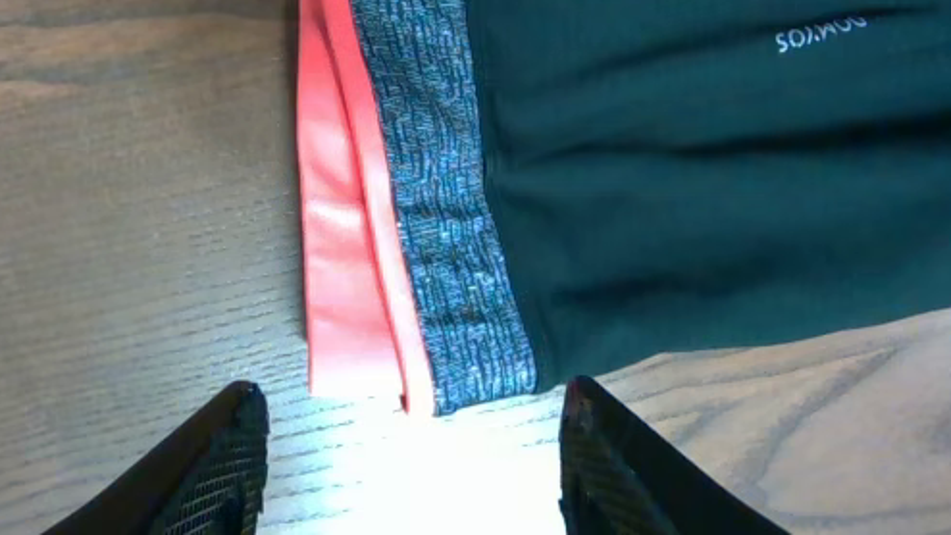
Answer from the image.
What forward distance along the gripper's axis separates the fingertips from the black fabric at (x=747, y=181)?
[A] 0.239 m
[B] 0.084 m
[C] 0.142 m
[C] 0.142 m
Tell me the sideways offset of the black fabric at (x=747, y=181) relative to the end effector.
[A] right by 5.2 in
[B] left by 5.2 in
[A] right by 5.2 in
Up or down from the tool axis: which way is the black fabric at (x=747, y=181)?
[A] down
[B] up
[A] down
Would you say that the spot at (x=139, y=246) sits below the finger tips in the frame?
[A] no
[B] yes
[A] no
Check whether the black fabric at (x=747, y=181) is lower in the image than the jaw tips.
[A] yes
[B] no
[B] no
